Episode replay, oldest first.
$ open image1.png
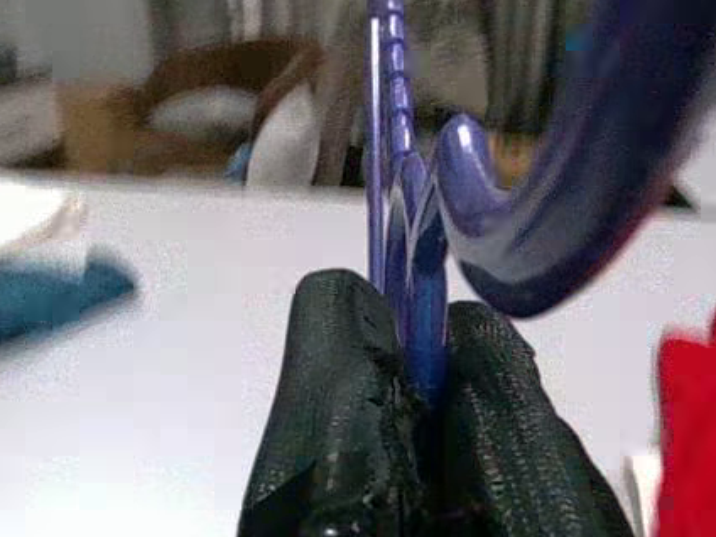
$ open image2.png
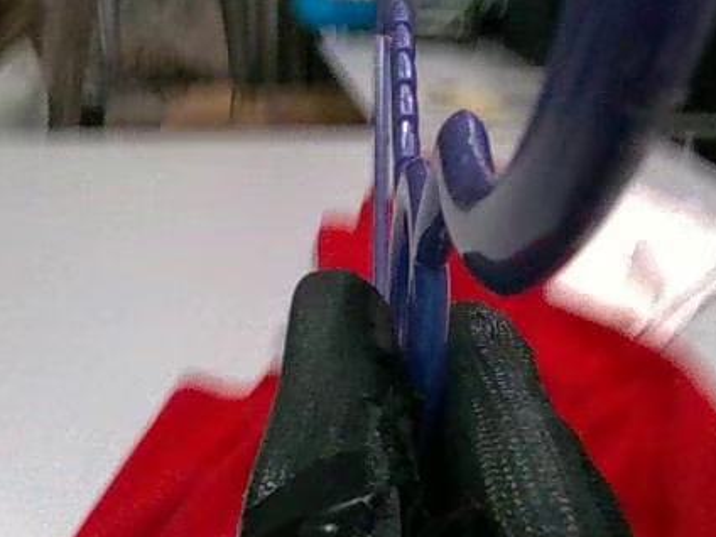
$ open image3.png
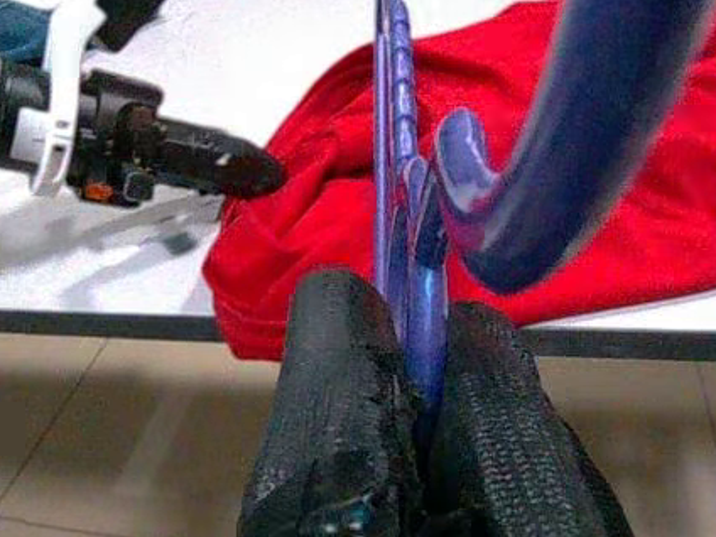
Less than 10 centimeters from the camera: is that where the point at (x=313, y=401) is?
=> Yes.
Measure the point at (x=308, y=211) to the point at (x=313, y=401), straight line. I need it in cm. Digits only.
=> 25.9
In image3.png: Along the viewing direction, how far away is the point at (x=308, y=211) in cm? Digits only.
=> 32.0
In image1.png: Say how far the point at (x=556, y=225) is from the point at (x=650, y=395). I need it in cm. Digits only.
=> 35.4
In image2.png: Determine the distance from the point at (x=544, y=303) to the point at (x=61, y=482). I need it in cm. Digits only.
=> 25.6
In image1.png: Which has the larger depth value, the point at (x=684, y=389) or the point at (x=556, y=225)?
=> point at (x=684, y=389)
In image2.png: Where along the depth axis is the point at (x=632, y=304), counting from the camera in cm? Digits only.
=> 41.8
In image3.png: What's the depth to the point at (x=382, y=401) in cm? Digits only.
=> 6.5
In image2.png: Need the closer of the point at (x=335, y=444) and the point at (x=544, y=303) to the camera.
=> point at (x=335, y=444)
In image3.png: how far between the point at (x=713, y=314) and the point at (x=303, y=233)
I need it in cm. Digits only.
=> 16.8
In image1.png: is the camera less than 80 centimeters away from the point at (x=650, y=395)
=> Yes.
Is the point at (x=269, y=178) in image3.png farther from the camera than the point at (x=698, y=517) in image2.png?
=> Yes.
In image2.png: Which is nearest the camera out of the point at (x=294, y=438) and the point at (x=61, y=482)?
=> point at (x=294, y=438)
